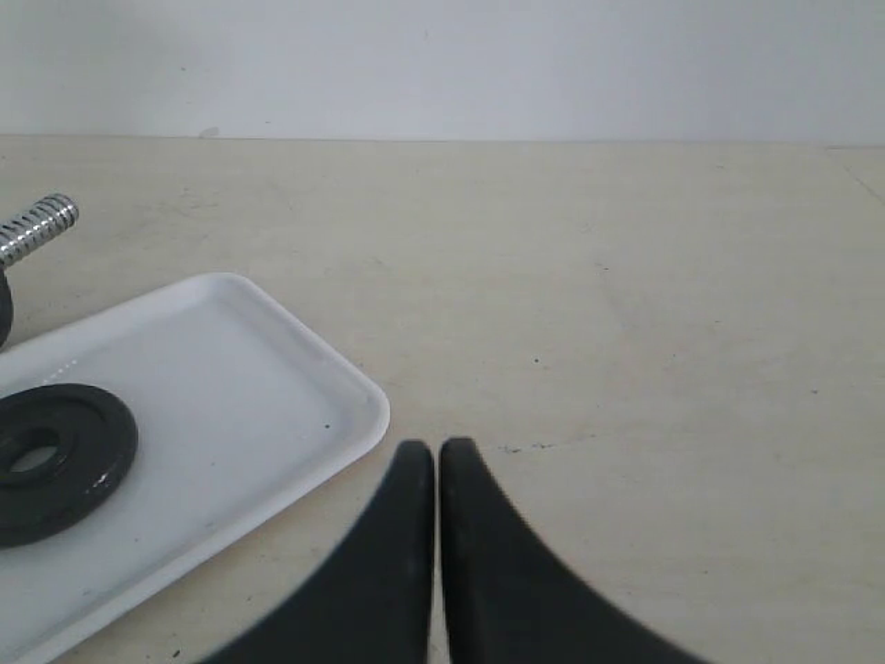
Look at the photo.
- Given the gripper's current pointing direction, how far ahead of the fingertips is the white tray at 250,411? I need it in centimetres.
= 22.2
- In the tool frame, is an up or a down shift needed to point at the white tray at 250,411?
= down
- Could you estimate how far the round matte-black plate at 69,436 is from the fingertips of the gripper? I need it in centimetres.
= 26.6
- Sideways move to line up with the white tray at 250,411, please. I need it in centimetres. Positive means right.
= -10.0
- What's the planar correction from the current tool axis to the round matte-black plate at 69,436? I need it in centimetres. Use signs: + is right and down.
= -17.2, 9.7
